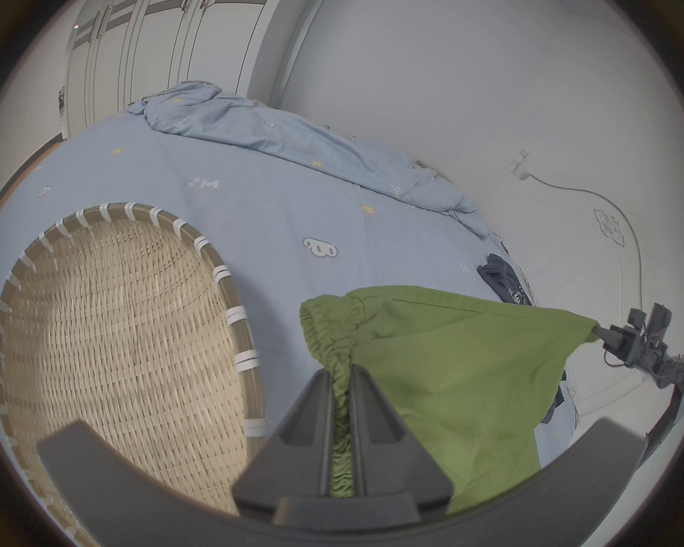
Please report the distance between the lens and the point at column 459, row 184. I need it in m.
1.346

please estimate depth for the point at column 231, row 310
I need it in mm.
93

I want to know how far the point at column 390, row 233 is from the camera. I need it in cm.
38.1

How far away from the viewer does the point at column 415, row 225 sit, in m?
0.463

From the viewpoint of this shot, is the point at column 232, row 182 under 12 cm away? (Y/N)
N.

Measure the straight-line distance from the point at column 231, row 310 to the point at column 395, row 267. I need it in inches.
10.7

